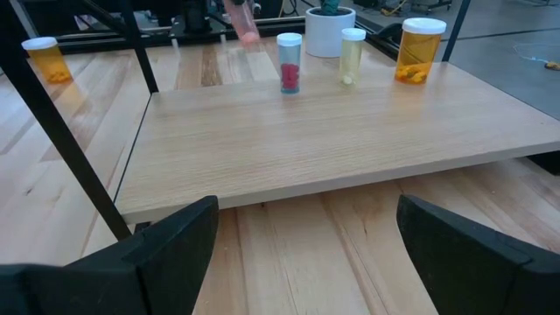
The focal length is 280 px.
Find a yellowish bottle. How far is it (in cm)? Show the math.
Position in the image: (352, 55)
Endpoints: (350, 84), (354, 28)
Size in pixels = sqrt((354 - 350)^2 + (84 - 28)^2) = 56 px
Physical size: about 7.0 cm
Depth = focal length * physical size / size in pixels = 280 * 7.0 / 56 = 35.0 cm
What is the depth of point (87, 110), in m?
0.418
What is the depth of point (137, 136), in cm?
28.3
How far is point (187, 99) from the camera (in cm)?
34.5
